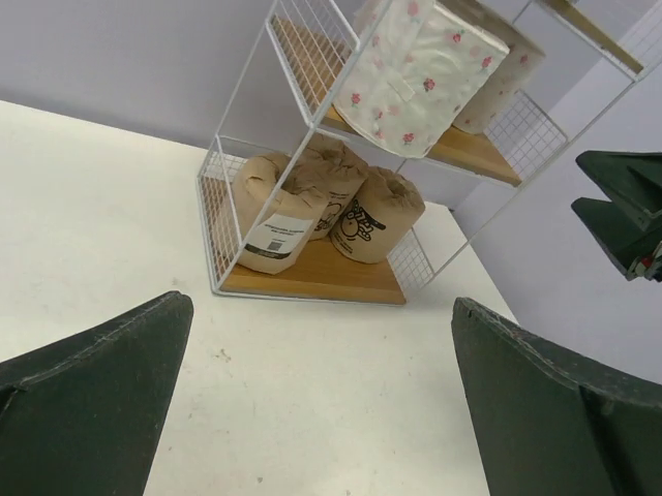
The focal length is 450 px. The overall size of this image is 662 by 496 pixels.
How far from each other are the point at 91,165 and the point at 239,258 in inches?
8.52

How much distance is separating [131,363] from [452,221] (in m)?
0.92

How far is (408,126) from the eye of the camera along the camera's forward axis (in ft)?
1.24

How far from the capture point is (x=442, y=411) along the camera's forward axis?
57.6 centimetres

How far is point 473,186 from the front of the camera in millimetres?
984

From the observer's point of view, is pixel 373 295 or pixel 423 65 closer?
pixel 423 65

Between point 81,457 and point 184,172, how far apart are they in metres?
0.58

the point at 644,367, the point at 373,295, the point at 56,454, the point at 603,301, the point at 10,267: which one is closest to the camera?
the point at 56,454

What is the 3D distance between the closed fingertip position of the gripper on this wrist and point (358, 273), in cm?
50.9

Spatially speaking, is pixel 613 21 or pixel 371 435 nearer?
pixel 371 435

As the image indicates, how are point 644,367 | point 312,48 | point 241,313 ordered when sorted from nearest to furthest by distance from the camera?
1. point 312,48
2. point 241,313
3. point 644,367

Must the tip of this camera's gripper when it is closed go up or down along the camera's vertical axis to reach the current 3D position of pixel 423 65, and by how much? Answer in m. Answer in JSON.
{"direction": "up", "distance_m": 0.159}

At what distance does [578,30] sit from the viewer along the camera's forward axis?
1.251 ft

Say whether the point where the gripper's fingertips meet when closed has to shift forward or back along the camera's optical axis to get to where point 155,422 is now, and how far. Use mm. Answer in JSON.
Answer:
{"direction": "back", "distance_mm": 27}

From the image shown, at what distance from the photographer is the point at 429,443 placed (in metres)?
0.53

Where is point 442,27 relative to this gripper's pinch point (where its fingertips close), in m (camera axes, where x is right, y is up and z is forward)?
(0.085, 0.180, 0.177)

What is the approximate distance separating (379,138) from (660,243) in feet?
0.76

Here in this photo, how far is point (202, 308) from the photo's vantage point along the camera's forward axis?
494mm

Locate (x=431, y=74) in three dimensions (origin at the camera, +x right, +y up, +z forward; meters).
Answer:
(0.079, 0.135, 0.349)

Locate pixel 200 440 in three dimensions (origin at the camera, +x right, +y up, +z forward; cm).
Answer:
(-11.8, -17.4, 40.0)

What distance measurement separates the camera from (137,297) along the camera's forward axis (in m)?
0.46

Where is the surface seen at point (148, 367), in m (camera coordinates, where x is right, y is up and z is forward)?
(-0.048, -0.031, 0.117)

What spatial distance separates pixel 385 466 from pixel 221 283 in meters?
0.27

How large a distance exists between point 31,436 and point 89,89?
1.987ft

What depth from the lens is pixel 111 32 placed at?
0.53 meters

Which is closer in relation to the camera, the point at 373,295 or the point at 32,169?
the point at 32,169

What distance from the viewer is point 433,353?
25.41 inches
